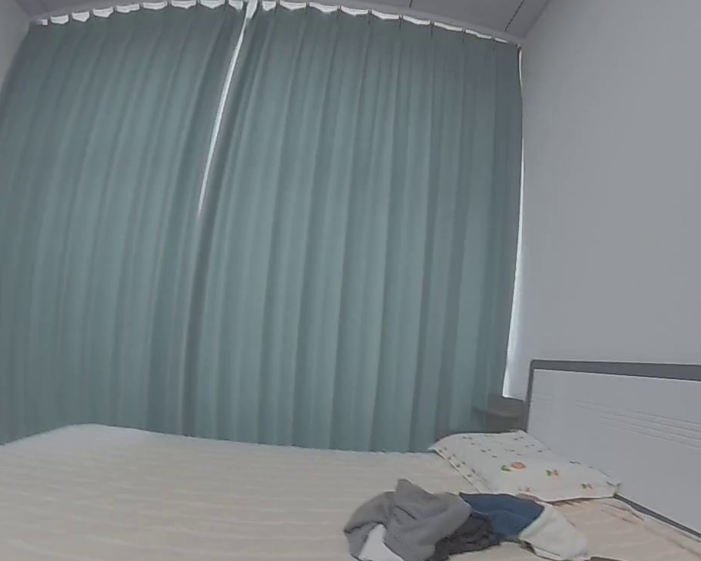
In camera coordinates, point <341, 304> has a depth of 1987 millimeters.
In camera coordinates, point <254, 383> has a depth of 1890 millimeters.
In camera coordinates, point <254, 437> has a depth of 1838 millimeters.
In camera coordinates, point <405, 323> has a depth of 1992 millimeters.
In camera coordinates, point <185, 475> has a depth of 1034 millimeters.
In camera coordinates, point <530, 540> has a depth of 655 millimeters.
